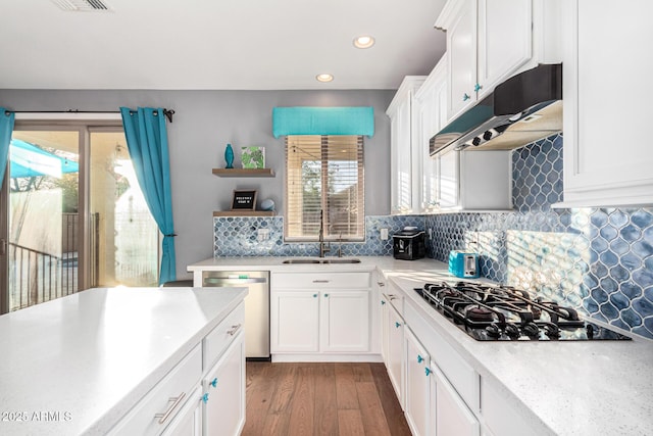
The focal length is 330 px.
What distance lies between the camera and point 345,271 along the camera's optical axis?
2859 millimetres

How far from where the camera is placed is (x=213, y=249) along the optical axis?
349 centimetres

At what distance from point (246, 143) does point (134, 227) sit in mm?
1510

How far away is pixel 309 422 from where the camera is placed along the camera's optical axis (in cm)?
210

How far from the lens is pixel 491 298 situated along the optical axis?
1.47 metres

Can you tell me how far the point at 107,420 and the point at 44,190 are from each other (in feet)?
12.8

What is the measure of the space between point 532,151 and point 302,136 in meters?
2.32

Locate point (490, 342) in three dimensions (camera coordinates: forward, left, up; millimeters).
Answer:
(1041, -520, -395)

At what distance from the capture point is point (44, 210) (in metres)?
3.49

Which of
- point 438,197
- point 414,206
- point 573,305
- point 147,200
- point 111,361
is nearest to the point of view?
point 111,361

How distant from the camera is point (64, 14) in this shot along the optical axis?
2.26m

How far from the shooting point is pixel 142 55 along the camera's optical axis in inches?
110

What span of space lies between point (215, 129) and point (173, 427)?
10.0ft

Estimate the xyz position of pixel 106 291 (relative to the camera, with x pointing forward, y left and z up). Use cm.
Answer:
(163, 109, -37)

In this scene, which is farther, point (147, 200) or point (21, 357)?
point (147, 200)

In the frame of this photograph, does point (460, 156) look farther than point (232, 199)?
No

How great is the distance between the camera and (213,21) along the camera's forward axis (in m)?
2.31

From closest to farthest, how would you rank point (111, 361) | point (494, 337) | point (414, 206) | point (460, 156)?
1. point (111, 361)
2. point (494, 337)
3. point (460, 156)
4. point (414, 206)

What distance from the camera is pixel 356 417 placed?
84.6 inches

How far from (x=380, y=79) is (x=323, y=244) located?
1.75 m

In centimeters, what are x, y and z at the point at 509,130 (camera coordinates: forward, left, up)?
(136, -76, 36)

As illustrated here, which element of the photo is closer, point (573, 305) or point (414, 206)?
point (573, 305)

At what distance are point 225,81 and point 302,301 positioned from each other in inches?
89.7
